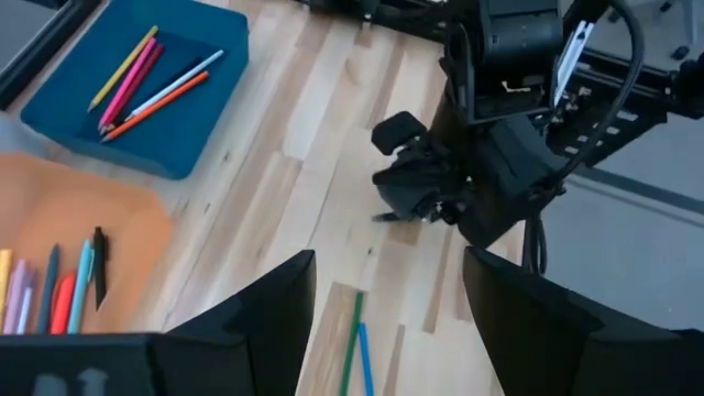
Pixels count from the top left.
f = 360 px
If the robot's rightward approach in the camera view was meant to end in line with the black pen at (99,237), which error did it make, stopped short or overshot?
Overshot
If you guide a person facing the camera toward the black pen at (99,237) by clock directions, with 12 straight ahead, is it closer to 9 o'clock or 3 o'clock?
3 o'clock
